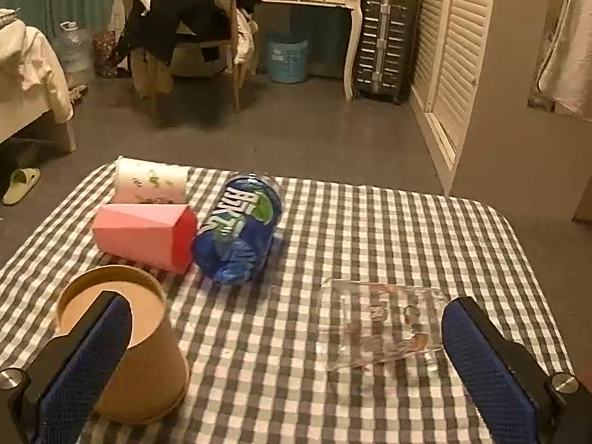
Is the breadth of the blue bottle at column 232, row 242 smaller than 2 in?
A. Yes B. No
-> B
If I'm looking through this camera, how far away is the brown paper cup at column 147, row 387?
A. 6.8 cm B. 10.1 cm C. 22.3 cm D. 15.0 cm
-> C
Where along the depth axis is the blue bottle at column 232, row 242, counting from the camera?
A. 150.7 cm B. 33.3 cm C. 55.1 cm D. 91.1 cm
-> B
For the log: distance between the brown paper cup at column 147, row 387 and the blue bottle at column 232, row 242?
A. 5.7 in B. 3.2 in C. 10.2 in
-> A
